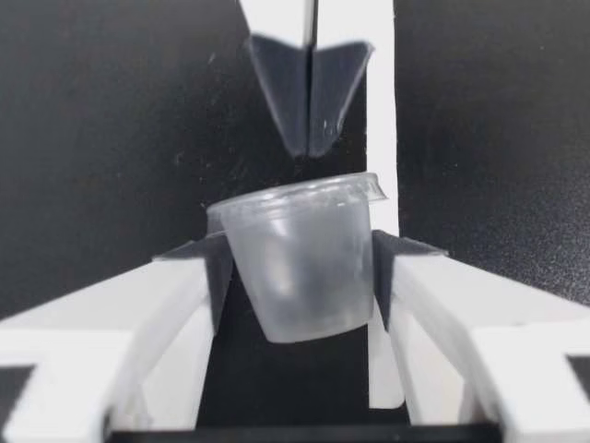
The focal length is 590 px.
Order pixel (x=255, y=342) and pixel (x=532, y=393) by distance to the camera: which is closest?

Pixel (x=532, y=393)

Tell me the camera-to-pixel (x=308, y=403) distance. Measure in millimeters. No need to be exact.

139 mm

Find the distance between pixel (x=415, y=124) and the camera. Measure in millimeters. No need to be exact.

158 mm

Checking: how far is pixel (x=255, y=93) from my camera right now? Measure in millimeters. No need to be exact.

166 mm

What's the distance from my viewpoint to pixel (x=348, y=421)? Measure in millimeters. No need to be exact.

138 mm

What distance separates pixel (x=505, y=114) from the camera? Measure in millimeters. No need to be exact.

158 mm

